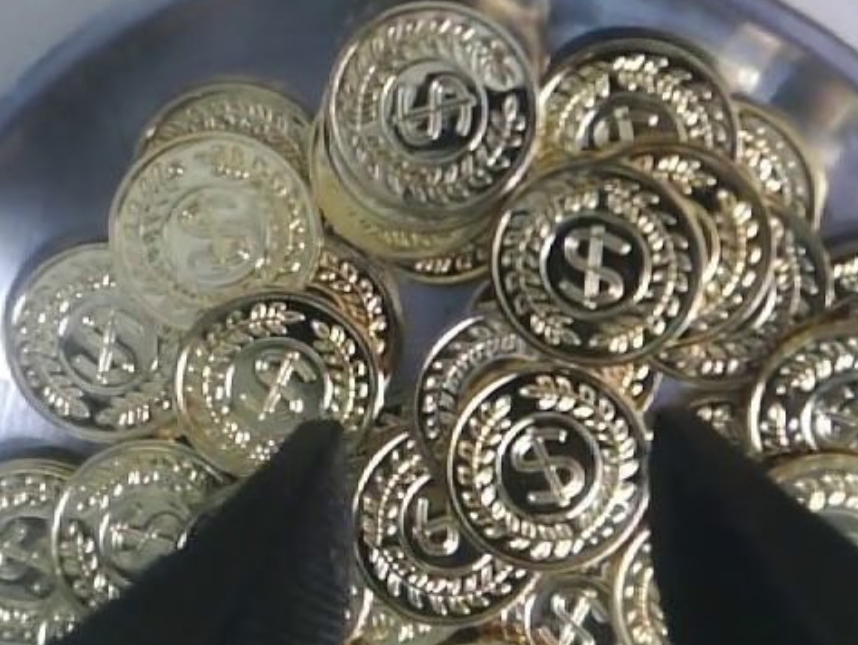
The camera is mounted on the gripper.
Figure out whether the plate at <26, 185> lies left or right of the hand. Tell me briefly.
Left, no doubt.
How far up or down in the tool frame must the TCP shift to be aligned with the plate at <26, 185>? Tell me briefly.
You'd move 2.7 cm up.
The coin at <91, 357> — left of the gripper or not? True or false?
True.
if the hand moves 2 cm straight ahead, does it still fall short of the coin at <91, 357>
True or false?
True.
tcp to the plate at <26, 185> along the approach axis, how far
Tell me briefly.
4.6 cm ahead.
